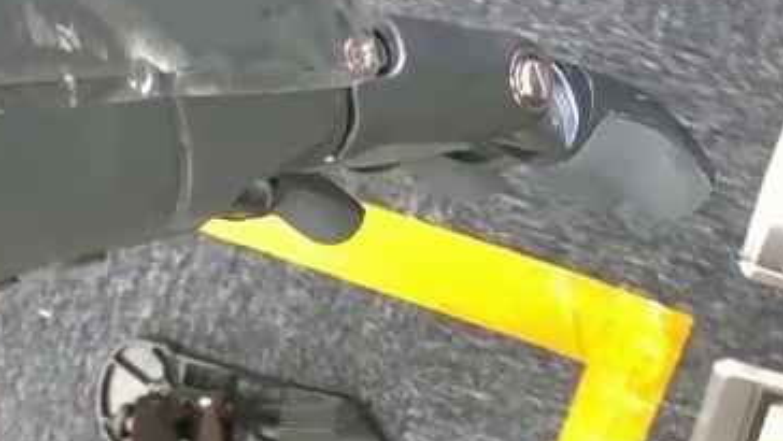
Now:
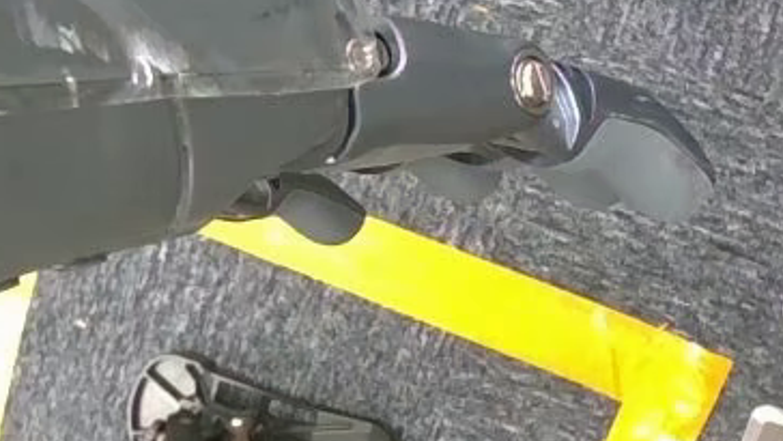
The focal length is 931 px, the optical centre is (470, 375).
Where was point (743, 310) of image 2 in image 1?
[701, 266]
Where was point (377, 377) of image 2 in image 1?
[344, 351]
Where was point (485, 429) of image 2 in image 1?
[453, 397]
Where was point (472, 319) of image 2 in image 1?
[435, 288]
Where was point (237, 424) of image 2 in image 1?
[206, 404]
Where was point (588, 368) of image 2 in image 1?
[551, 332]
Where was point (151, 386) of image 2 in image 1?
[119, 371]
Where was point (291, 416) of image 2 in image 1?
[260, 394]
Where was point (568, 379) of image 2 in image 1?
[533, 343]
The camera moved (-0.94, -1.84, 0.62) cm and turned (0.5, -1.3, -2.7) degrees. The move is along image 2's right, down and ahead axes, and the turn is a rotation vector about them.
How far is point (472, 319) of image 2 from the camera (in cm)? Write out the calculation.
Same point in image 1: (435, 288)
Lens distortion: small
Corrected for the turn = (435, 288) rotated by (-0.5, 1.3, 2.7) degrees = (460, 295)
Disparity in y = 295 - 319 = -24 px
Pixels from centre = 295 - 375 = -80 px
Depth = (focal length * move down - pixels from centre * move ahead) / disparity = (931 * (-1.84) - (-80) * 0.62) / (-24) = (-1713.04 - (-49.6)) / (-24) = -1663.44 / (-24) = 69.3 cm
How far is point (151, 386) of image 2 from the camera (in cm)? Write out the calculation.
Same point in image 1: (119, 371)
Lens distortion: small
Corrected for the turn = (119, 371) rotated by (-0.5, 1.3, 2.7) degrees = (143, 363)
Disparity in y = 363 - 386 = -23 px
Pixels from centre = 363 - 375 = -12 px
Depth = (focal length * move down - pixels from centre * move ahead) / disparity = (931 * (-1.84) - (-12) * 0.62) / (-23) = (-1713.04 - (-7.44)) / (-23) = -1705.6 / (-23) = 74.2 cm
